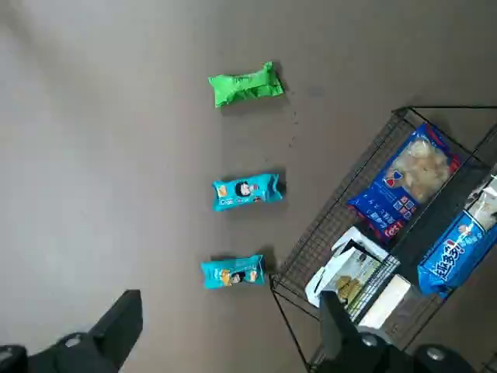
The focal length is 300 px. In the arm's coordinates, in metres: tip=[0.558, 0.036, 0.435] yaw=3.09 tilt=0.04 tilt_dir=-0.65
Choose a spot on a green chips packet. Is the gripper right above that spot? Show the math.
Green chips packet: at (231, 88)
Where the gripper would land: (252, 197)
Gap right in the image ≈ -0.034 m
Gap up in the image ≈ 0.191 m
Image right, in the arm's axes = (cos(yaw), sin(yaw)) = (cos(3.09), sin(3.09)) = (-0.999, 0.052)
Image up, in the arm's axes = (-sin(yaw), cos(yaw)) = (-0.052, -0.999)
Move = gap right × image right + gap up × image up = -0.034 × (-0.999, 0.052) + 0.191 × (-0.052, -0.999) = (0.024, -0.193) m
New position = tip + move = (0.558, 0.036) + (0.024, -0.193) = (0.582, -0.157) m
Distance to move = √(0.024² + (-0.193)²) = 0.194 m
Lined up (within 0.02 m)? 0.194 ≥ 0.02, so no
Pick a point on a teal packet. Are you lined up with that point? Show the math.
Teal packet: at (221, 273)
Where the gripper would land: (252, 197)
Gap right in the image ≈ -0.057 m
Gap up in the image ≈ -0.143 m
Image right, in the arm's axes = (cos(yaw), sin(yaw)) = (cos(3.09), sin(3.09)) = (-0.999, 0.052)
Image up, in the arm's axes = (-sin(yaw), cos(yaw)) = (-0.052, -0.999)
Move = gap right × image right + gap up × image up = -0.057 × (-0.999, 0.052) + (-0.143) × (-0.052, -0.999) = (0.064, 0.140) m
New position = tip + move = (0.558, 0.036) + (0.064, 0.140) = (0.622, 0.176) m
Distance to move = √(0.064² + 0.140²) = 0.154 m
Lined up (within 0.02 m)? 0.154 ≥ 0.02, so no
